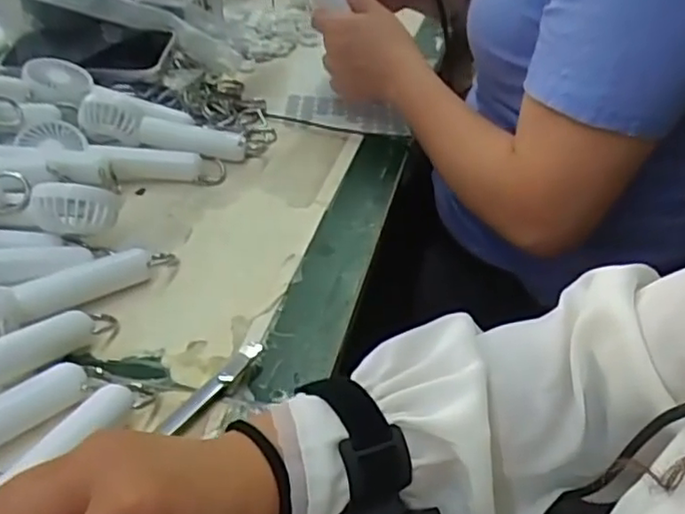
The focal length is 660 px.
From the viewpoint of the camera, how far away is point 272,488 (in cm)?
29.0

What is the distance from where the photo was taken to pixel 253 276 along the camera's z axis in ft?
1.660

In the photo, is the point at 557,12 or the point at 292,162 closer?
the point at 557,12

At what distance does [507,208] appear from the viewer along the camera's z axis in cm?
52.5

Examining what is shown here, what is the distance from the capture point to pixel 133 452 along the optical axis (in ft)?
0.928

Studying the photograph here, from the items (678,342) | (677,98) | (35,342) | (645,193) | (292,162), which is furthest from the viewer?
(292,162)

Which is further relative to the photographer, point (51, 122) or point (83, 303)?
point (51, 122)

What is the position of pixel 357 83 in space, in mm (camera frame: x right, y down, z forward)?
(16, -170, 669)

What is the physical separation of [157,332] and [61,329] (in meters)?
0.058

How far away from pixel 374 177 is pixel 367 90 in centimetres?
10.1

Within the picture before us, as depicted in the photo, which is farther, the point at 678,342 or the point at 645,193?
the point at 645,193

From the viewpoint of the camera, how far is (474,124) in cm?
57.0

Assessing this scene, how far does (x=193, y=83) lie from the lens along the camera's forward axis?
2.305ft

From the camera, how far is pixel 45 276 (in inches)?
18.18

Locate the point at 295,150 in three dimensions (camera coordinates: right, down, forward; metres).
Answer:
(-0.045, -0.104, 0.669)

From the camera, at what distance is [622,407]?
0.327m

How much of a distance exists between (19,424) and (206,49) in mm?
457

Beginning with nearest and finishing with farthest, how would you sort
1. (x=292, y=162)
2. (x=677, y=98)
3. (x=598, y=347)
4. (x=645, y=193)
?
(x=598, y=347) < (x=677, y=98) < (x=645, y=193) < (x=292, y=162)

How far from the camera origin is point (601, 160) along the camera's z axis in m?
0.482

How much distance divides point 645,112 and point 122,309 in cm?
39.0

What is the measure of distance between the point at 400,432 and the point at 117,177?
0.381 meters

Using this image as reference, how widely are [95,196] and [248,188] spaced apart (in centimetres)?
14.5

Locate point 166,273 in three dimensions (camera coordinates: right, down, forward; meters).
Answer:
(-0.130, 0.014, 0.499)
